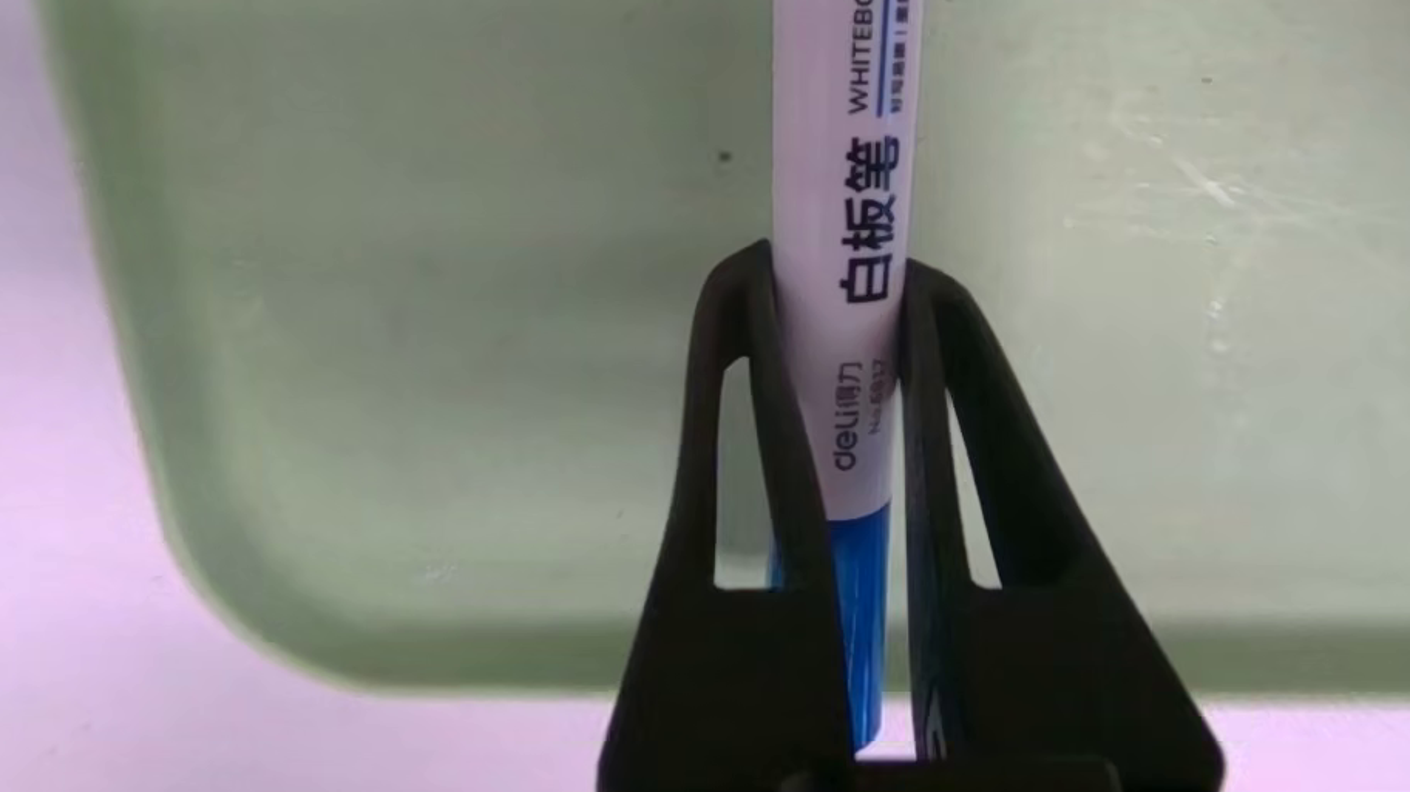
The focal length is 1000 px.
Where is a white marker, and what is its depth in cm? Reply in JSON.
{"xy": [843, 64], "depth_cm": 11.4}
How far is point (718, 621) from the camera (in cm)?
9.0
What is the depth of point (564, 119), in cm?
14.4
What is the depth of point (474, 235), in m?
0.150
